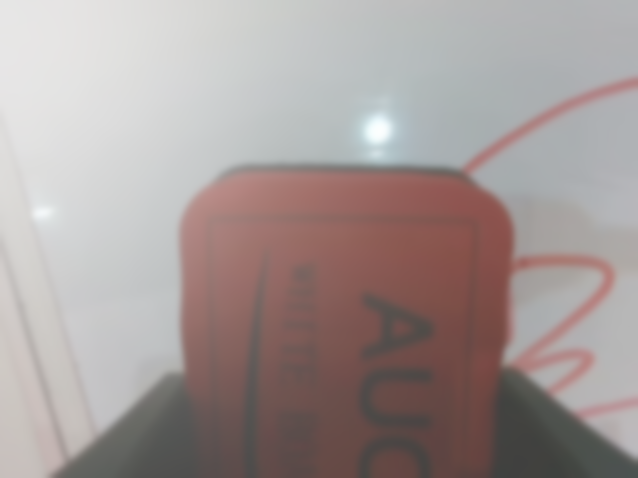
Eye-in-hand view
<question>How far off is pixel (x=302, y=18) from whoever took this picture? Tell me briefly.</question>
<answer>I'd estimate 16.6 cm.</answer>
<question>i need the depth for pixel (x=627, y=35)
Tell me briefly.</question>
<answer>I'd say 16.7 cm.</answer>
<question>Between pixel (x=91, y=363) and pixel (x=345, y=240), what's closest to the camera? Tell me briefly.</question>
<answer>Looks like pixel (x=345, y=240).</answer>
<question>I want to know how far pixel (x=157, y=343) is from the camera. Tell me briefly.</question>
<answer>I'd say 17.4 cm.</answer>
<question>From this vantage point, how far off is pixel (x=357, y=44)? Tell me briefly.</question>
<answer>About 16.6 cm.</answer>
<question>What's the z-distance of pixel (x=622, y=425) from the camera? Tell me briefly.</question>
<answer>I'd estimate 17.2 cm.</answer>
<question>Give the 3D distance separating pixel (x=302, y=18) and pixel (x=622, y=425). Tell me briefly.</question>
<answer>Estimated: 14.4 cm.</answer>
